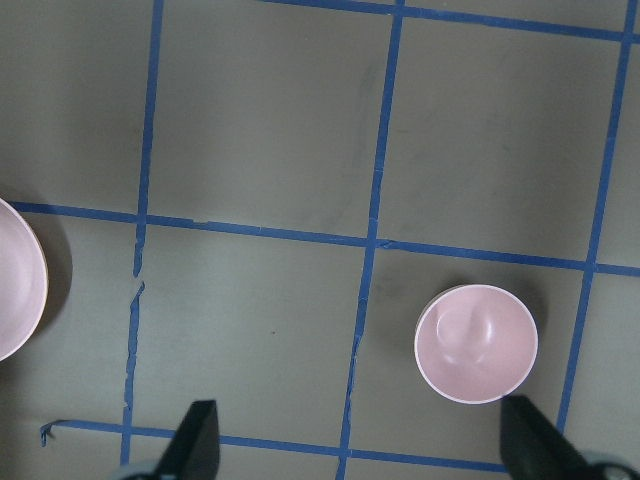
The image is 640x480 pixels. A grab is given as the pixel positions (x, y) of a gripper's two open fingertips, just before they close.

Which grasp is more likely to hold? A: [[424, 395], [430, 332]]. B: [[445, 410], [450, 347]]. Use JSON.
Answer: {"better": "B", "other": "slips"}

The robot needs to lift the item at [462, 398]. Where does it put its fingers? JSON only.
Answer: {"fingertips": [[474, 336], [542, 344]]}

